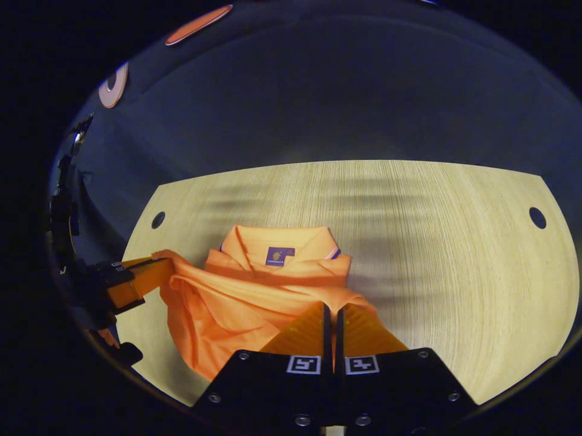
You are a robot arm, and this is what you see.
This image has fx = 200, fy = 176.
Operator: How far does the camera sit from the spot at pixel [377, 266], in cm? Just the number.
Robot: 22.9
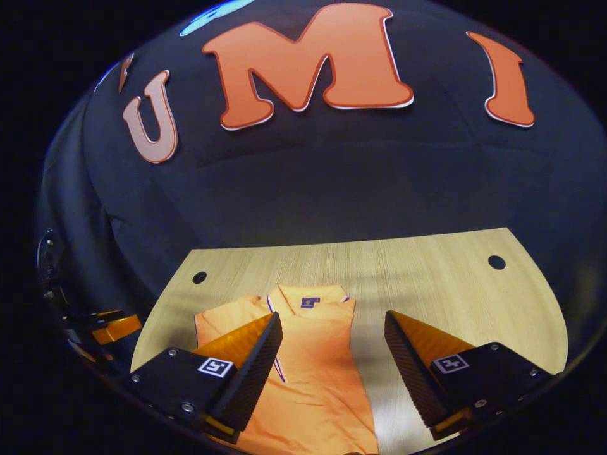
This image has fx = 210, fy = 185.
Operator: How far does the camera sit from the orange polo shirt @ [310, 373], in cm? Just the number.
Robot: 26.8
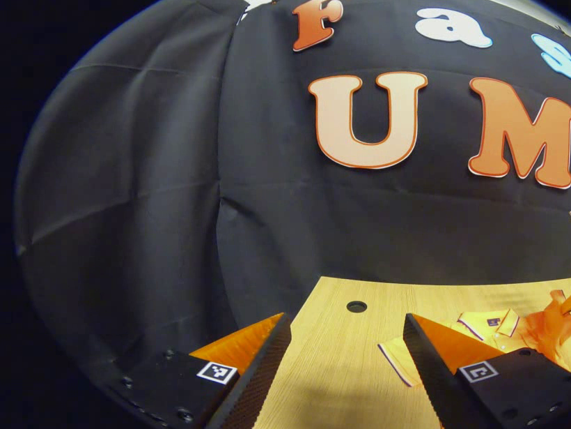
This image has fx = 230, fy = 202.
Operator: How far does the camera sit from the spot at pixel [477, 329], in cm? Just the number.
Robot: 31.2
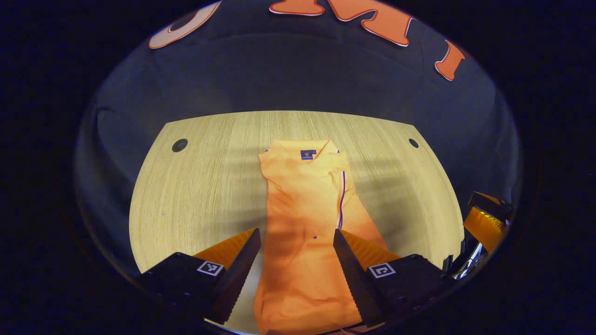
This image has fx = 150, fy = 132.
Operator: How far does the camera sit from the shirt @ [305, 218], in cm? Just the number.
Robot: 27.0
